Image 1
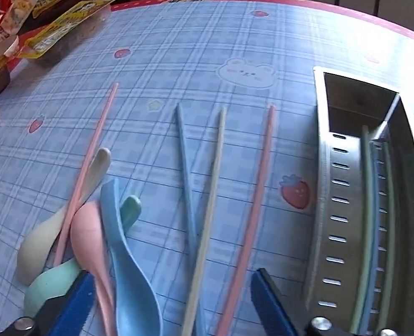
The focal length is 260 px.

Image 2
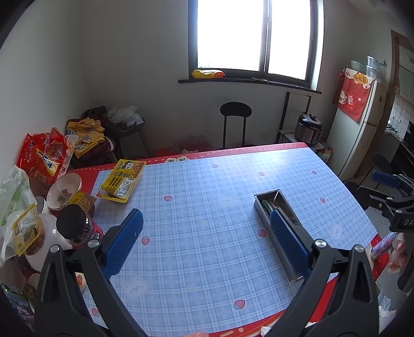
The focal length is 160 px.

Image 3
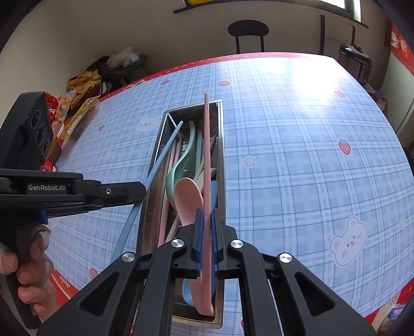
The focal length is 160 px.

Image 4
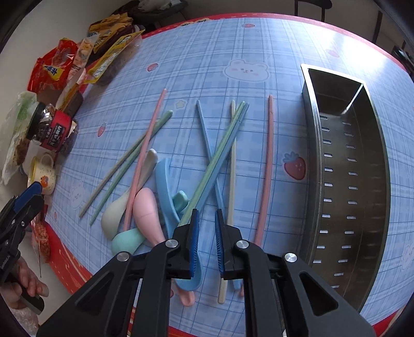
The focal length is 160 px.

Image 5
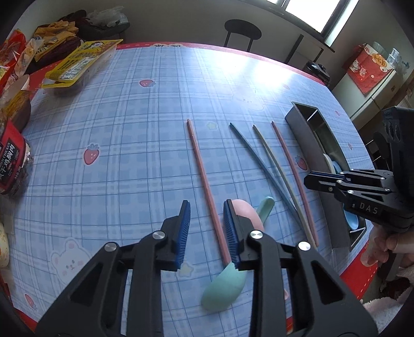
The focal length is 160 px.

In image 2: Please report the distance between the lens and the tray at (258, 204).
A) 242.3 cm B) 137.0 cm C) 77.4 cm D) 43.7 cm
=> D) 43.7 cm
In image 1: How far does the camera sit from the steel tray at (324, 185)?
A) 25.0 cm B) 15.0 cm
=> B) 15.0 cm
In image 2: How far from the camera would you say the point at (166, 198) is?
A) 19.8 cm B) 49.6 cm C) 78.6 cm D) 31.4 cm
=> B) 49.6 cm
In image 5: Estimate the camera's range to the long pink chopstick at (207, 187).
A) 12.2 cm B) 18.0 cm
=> B) 18.0 cm
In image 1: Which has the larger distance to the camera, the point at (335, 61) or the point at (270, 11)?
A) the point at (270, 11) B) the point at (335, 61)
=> A) the point at (270, 11)
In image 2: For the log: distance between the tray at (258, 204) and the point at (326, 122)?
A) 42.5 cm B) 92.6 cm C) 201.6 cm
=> C) 201.6 cm
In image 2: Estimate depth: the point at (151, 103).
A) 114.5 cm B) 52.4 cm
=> A) 114.5 cm
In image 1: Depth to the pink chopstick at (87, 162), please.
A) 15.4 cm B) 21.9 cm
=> B) 21.9 cm
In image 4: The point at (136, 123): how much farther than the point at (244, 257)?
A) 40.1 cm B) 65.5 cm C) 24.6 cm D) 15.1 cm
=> D) 15.1 cm
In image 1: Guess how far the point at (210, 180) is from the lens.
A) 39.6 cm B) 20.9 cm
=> B) 20.9 cm
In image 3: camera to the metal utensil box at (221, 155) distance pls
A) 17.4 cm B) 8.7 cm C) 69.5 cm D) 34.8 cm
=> A) 17.4 cm
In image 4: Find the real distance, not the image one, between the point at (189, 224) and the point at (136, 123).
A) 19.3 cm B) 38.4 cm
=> A) 19.3 cm
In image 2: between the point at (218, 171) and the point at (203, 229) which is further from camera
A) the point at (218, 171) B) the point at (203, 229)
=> A) the point at (218, 171)
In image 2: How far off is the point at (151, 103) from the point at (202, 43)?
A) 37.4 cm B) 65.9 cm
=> B) 65.9 cm
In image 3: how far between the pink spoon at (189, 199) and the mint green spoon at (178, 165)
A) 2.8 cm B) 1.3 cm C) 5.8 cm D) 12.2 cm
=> C) 5.8 cm
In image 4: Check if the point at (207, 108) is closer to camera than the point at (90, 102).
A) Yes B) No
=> A) Yes
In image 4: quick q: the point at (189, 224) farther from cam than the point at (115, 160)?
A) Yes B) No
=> B) No
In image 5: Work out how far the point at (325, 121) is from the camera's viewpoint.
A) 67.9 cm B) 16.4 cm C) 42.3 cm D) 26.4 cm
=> D) 26.4 cm
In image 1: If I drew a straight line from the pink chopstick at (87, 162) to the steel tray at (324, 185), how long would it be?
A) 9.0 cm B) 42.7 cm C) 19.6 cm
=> C) 19.6 cm
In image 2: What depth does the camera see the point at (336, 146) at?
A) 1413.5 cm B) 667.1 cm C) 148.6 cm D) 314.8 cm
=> C) 148.6 cm
